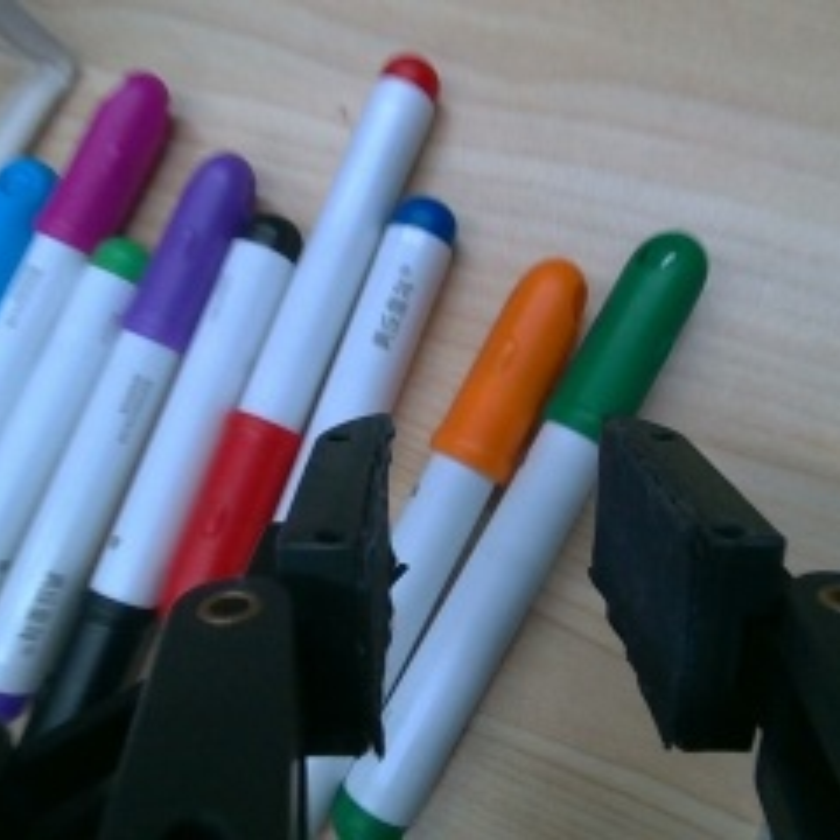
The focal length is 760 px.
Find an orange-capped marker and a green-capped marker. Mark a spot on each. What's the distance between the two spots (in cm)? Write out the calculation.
Orange-capped marker: pixel (477, 439), depth ~ 15.1 cm
Green-capped marker: pixel (617, 358), depth ~ 14.9 cm
Gap across the image ~ 3.2 cm
Depth gap = 15.1 - 14.9 = 0.2 cm
Straight-line distance = sqrt(gap across the image**2 + depth gap**2) = sqrt(3.2**2 + 0.2**2) = 3.2 cm
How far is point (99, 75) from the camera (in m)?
0.202
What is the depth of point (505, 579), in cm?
14.8
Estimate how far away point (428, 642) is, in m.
0.149
